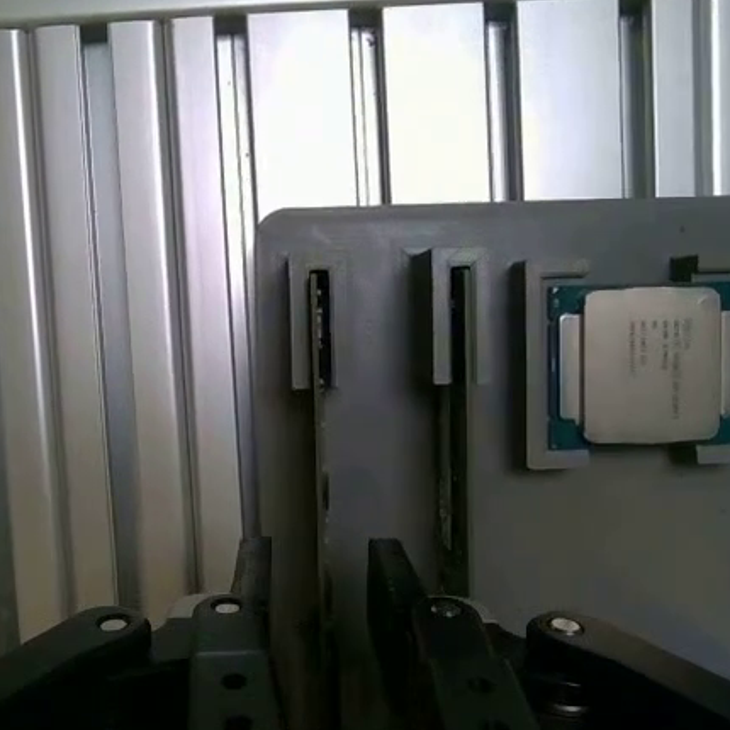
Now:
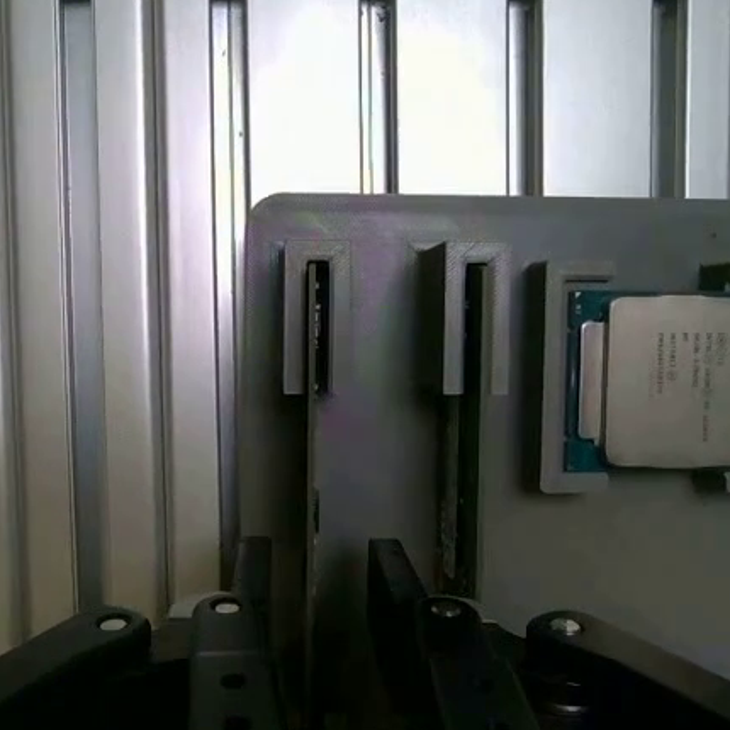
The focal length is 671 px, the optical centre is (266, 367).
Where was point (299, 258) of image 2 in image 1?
[302, 268]
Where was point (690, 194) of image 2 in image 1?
[660, 192]
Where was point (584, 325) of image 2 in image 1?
[562, 317]
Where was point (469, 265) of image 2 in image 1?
[453, 269]
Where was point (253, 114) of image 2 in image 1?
[258, 138]
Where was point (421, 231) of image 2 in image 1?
[412, 237]
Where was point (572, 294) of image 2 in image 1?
[551, 290]
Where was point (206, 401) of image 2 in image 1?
[225, 397]
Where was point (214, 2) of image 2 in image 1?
[219, 38]
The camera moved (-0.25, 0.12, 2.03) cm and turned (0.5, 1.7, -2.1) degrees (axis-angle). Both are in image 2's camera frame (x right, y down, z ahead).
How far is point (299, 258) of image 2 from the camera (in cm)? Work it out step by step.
Same point in image 1: (302, 268)
Lens distortion: small
Without the rotation = (302, 268) rotated by (-0.5, -1.7, 2.1) degrees = (286, 275)
Shift in y = 275 - 258 = 17 px
Pixels from centre = 275 - 367 = -92 px
Depth = (focal length × move down - pixels from centre × move ahead) / shift = (671 × 0.12 - (-92) × 2.03) / 17 = (80.52 - (-186.76)) / 17 = 267.28 / 17 = 15.7 cm
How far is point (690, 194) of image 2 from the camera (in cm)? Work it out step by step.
Same point in image 1: (660, 192)
Lens distortion: small
Without the rotation = (660, 192) rotated by (-0.5, -1.7, 2.1) degrees = (639, 215)
Shift in x = 639 - 690 = -51 px
Pixels from centre = 639 - 266 = 373 px
Depth = (focal length × move right - pixels from centre × move ahead) / shift = (671 × (-0.25) - 373 × 2.03) / (-51) = (-167.75 - 757.19) / (-51) = -924.94 / (-51) = 18.1 cm
